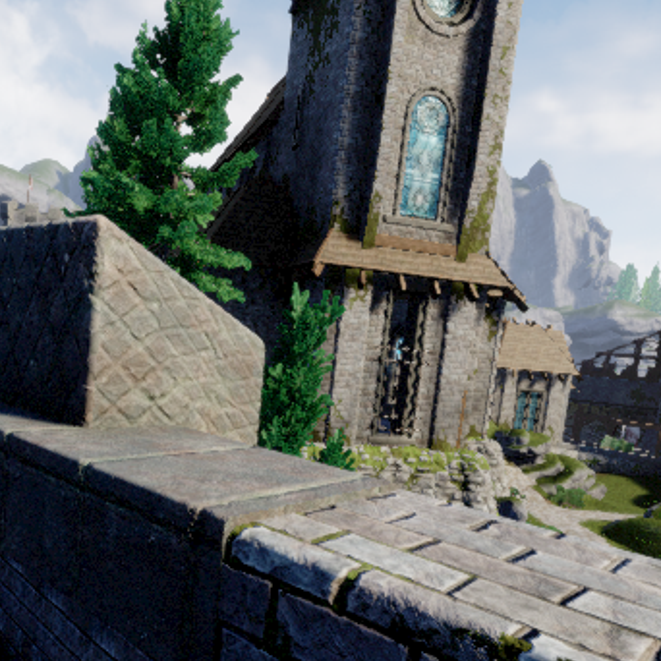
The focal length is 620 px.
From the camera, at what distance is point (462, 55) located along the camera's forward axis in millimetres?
21529

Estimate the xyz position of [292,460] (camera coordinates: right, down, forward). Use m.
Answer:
(-0.17, 0.56, 2.58)

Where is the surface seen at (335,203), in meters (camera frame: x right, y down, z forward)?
(-0.01, -3.83, 20.11)

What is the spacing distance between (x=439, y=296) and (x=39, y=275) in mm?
19132

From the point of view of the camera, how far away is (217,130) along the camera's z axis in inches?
636

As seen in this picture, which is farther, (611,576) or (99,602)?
(99,602)

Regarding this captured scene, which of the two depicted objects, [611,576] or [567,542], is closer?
[611,576]

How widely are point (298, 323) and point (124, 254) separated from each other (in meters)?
5.64

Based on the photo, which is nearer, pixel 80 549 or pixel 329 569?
pixel 329 569

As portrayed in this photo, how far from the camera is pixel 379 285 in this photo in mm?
20584

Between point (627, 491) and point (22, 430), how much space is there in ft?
159

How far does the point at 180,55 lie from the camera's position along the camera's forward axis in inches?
665

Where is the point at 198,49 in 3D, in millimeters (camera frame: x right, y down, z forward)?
(-3347, -6783, 15693)

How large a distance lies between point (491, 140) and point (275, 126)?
861 centimetres

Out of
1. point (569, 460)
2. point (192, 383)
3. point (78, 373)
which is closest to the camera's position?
point (78, 373)

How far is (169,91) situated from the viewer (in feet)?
51.0

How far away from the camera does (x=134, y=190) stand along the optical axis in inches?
611

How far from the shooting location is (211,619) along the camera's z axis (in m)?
1.66

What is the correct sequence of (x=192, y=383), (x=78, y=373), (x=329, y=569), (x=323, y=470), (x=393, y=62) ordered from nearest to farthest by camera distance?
(x=329, y=569)
(x=323, y=470)
(x=78, y=373)
(x=192, y=383)
(x=393, y=62)

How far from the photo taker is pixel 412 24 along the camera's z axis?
2078 cm

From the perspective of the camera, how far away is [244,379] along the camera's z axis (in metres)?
3.57

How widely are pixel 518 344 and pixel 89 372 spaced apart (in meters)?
45.6

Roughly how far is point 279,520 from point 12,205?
7621cm
